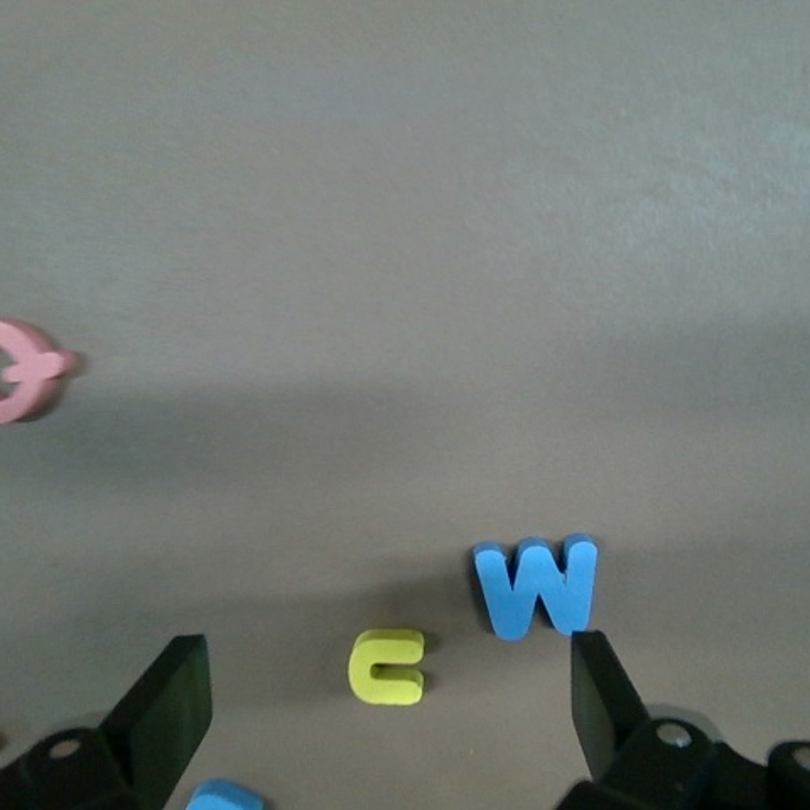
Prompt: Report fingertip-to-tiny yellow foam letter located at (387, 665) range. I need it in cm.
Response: 6.2cm.

